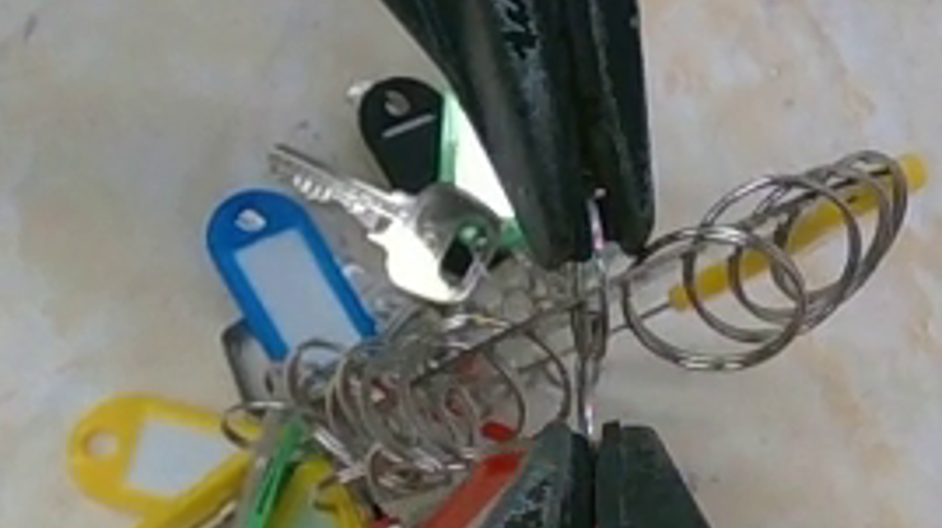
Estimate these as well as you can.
- The blue tag: how wide, in mm?
= 21
- Figure out the length of the blue tag. Give it in mm.
= 35
